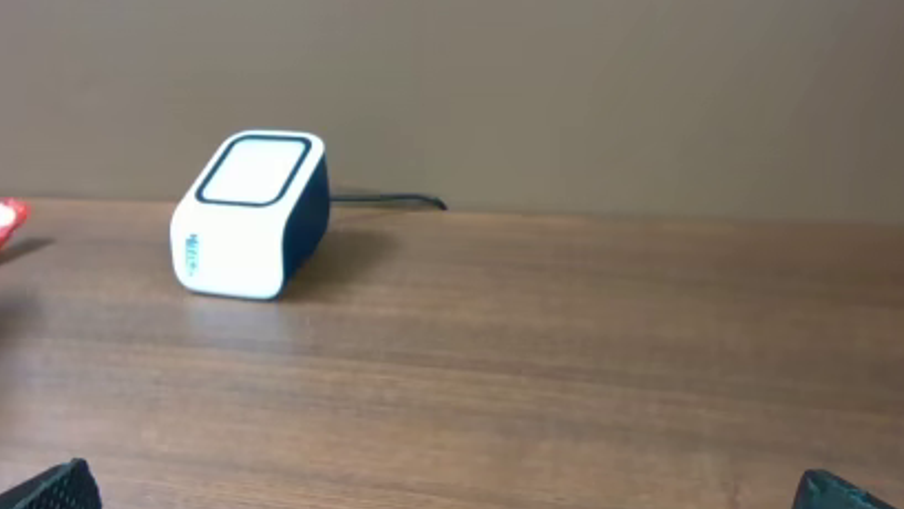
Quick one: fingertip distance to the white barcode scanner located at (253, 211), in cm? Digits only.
43.0
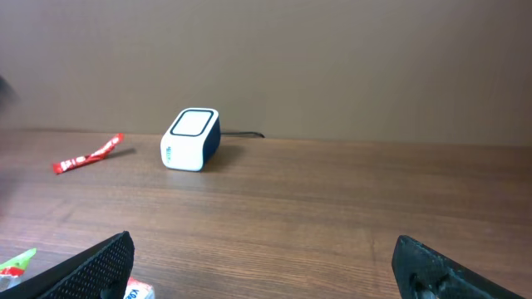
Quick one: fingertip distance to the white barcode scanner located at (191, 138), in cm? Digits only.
43.1
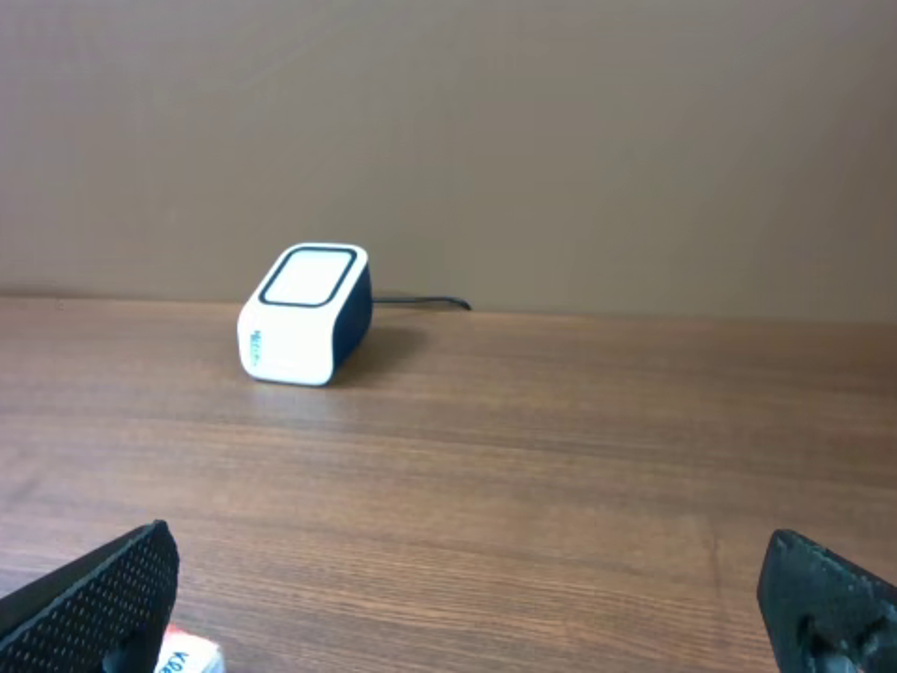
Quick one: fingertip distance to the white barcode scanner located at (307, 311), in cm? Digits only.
43.0
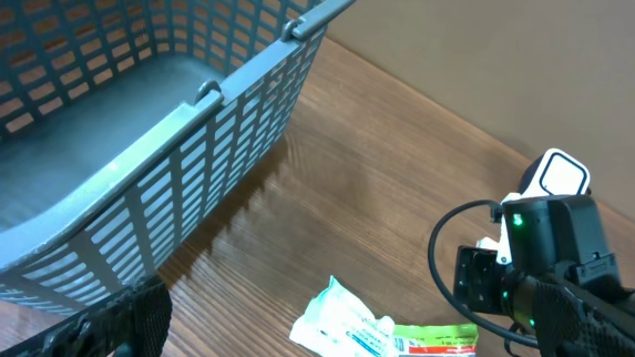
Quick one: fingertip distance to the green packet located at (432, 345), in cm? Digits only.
38.7
